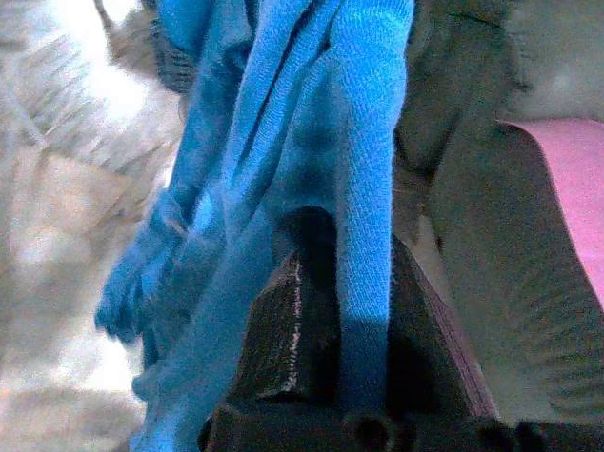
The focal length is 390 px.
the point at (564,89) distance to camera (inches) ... 24
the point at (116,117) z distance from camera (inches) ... 45
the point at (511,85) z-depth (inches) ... 26
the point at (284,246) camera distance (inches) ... 4
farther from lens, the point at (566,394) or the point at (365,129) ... point at (566,394)
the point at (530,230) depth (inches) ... 24
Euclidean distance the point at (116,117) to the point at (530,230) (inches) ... 44
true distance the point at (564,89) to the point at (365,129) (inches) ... 28
